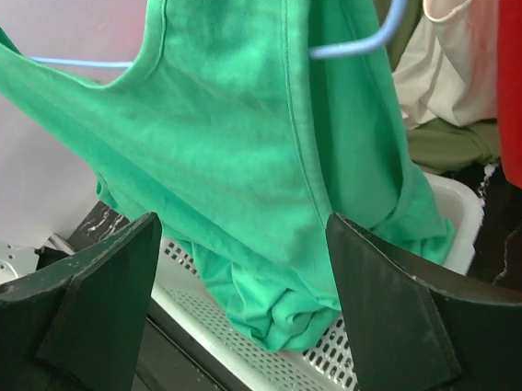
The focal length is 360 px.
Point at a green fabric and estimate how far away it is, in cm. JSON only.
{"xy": [441, 146], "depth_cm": 45.5}
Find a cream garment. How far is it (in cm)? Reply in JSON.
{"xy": [452, 52], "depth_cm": 33.1}
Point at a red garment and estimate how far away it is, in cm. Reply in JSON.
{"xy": [513, 160], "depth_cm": 34.3}
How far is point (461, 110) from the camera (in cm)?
42.7
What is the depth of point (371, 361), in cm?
9.8
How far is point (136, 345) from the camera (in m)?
0.12
